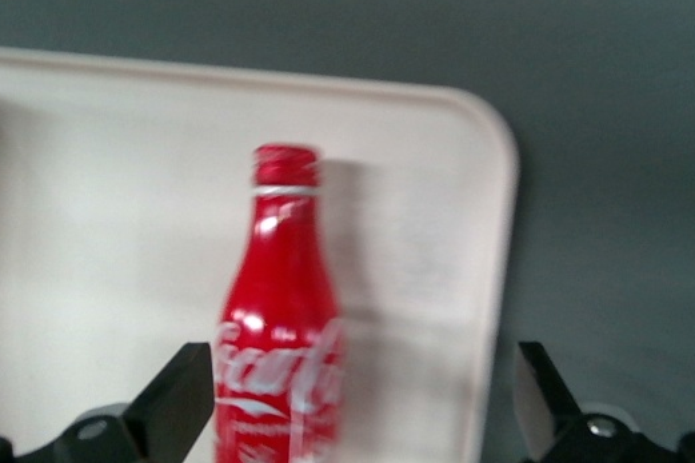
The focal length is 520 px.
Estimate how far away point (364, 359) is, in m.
0.239
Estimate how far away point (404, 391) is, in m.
0.234
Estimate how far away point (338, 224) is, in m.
0.246
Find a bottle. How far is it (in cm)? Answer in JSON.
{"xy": [279, 342], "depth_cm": 19.0}
